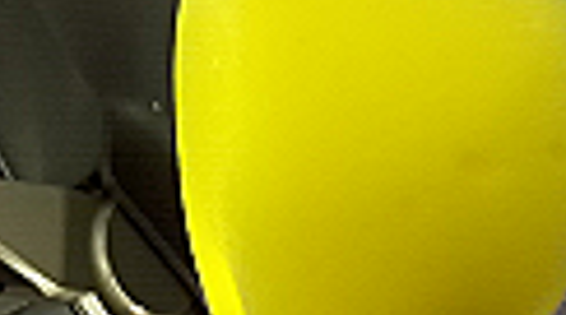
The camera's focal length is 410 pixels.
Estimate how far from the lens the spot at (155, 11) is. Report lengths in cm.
28.4 cm

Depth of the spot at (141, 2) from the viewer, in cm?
28.4 cm

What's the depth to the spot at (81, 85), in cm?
35.6 cm

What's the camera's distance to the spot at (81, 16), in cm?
29.9 cm

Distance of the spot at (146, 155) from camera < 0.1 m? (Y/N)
N

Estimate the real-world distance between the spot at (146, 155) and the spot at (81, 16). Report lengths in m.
0.119 m

